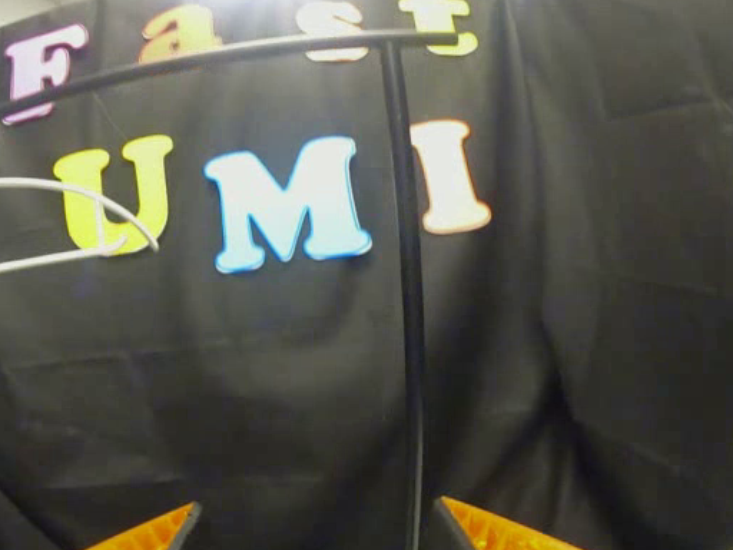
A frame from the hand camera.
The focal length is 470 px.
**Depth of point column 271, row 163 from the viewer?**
1066 mm

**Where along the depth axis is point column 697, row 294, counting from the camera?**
621 mm

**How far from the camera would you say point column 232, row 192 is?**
1057 mm

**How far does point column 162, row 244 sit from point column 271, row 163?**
343 mm

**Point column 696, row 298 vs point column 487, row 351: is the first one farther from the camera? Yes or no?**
no

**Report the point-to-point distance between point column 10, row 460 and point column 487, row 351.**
1332 mm

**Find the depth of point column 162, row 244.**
1026 mm

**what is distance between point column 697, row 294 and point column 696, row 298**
9 mm

